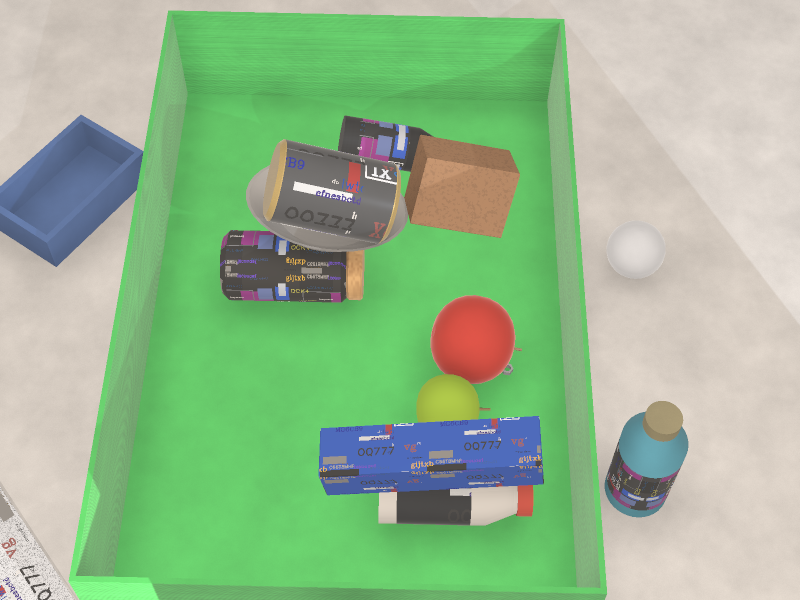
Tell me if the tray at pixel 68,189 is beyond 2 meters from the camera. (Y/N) N
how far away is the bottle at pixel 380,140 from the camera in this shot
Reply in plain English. In camera coordinates, the bottle at pixel 380,140 has a depth of 1.19 meters.
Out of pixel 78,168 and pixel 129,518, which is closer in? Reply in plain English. Of pixel 78,168 and pixel 129,518, nearest the camera position is pixel 129,518.
